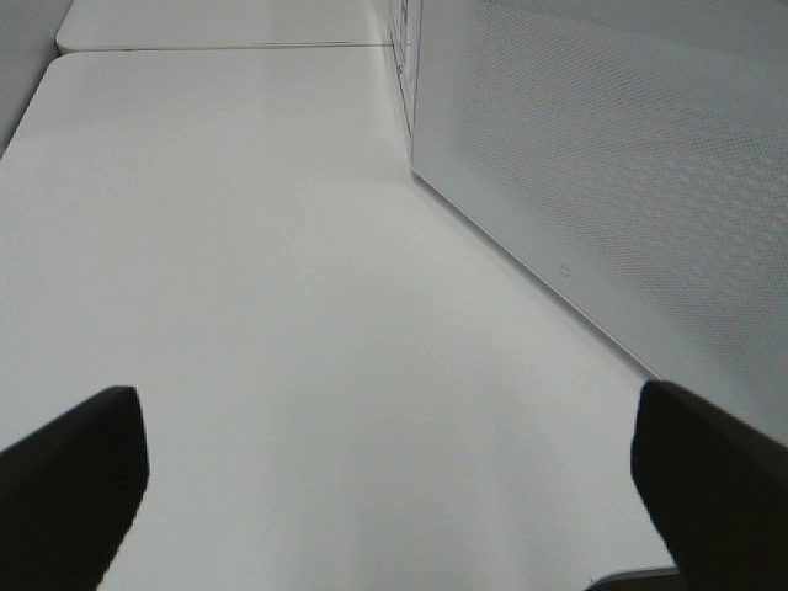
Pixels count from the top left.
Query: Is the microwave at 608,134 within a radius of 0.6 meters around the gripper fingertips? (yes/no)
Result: yes
